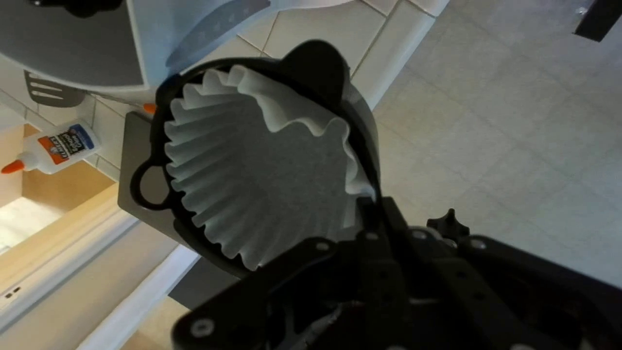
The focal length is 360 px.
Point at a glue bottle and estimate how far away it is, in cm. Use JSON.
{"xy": [57, 147], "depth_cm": 55.5}
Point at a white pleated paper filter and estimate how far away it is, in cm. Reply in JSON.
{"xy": [264, 168], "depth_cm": 24.3}
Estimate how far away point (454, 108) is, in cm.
134.7
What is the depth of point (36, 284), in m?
1.314
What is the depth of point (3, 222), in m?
2.703
